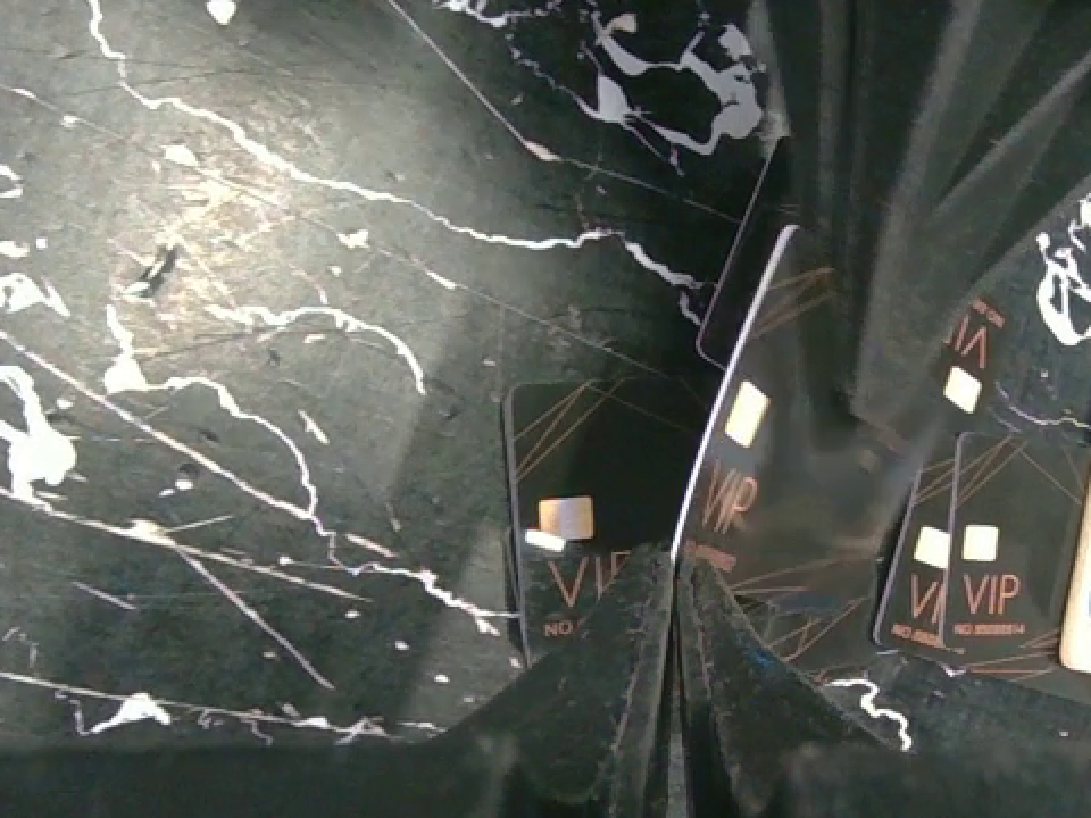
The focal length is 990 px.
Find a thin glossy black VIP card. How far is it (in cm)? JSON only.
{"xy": [1021, 473], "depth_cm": 25.9}
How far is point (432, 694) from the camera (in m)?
0.193
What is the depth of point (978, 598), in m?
0.252
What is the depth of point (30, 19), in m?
0.159
